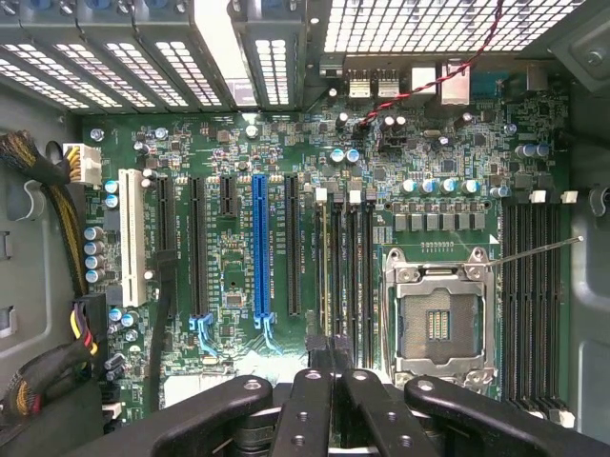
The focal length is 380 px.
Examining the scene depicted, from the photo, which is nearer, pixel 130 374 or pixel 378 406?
pixel 378 406

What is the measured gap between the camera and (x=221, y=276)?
24.9 centimetres

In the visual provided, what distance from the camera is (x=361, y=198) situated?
9.73 inches

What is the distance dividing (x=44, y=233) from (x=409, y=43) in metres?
0.233

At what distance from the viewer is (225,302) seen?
249 millimetres

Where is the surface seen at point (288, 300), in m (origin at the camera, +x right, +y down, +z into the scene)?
(-0.010, 0.044, 0.248)

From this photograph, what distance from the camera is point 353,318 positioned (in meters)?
0.249

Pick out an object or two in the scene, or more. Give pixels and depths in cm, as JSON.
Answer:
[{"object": "steel-framed socket", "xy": [438, 325], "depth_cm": 25.1}]

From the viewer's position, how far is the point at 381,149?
244 mm

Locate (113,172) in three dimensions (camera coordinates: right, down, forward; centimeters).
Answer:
(-12.5, -4.0, 24.5)

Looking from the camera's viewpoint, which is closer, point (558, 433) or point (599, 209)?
point (558, 433)

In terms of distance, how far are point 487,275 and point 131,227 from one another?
23.4cm

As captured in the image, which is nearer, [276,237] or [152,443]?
[152,443]

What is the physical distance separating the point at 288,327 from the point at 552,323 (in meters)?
0.178

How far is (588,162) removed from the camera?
0.238 metres

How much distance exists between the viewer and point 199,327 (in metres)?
0.235

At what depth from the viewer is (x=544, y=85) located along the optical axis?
0.225 meters

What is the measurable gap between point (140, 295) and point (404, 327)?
17.3 cm
